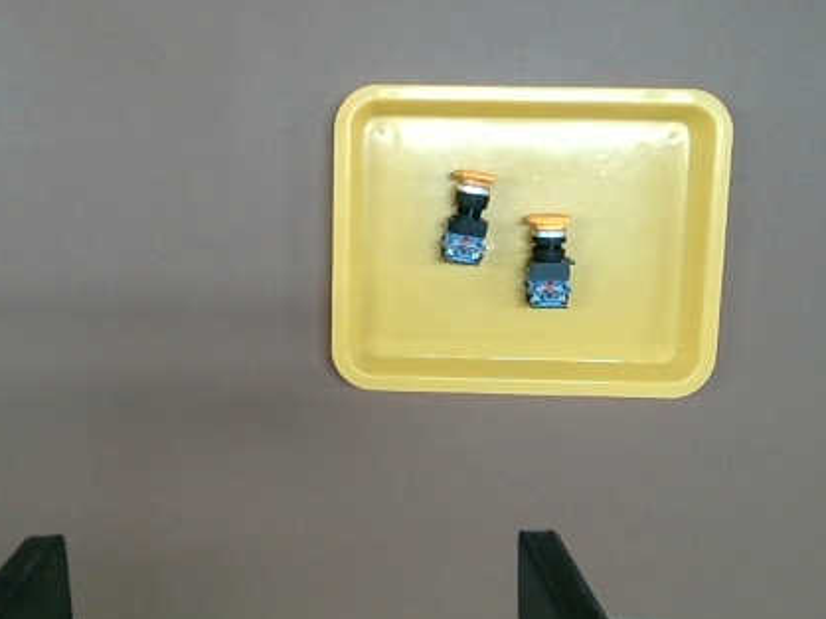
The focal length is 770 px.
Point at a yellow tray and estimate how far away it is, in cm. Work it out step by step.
Pixel: (627, 161)
Opposite edges: (335, 238), (724, 244)
Span in pixels = √((724 - 335)² + (244 - 238)²) = 389 px
Physical span ≈ 33.3 cm
Distance = focal length × physical span / span in pixels = 770 × 33.3 / 389 = 65.9 cm
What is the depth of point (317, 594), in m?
0.73
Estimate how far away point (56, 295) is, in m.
0.71
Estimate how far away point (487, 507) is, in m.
0.71
